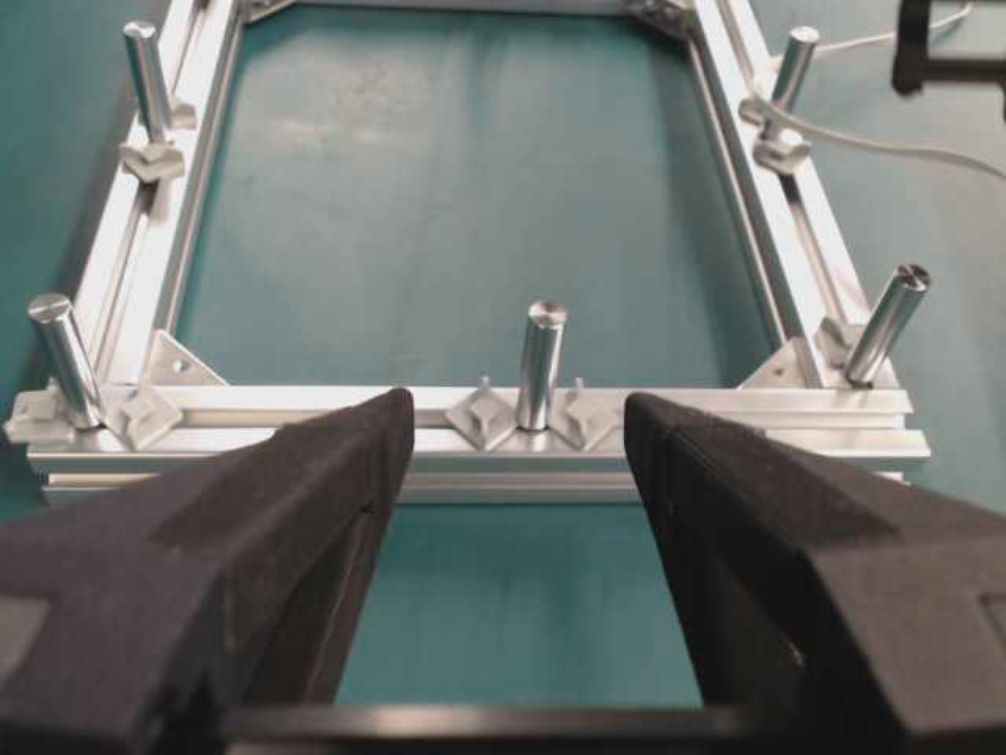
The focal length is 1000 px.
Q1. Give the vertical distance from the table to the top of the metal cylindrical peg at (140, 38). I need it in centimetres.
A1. 8.6 cm

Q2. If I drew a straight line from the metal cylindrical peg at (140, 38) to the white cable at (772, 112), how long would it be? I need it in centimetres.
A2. 27.3 cm

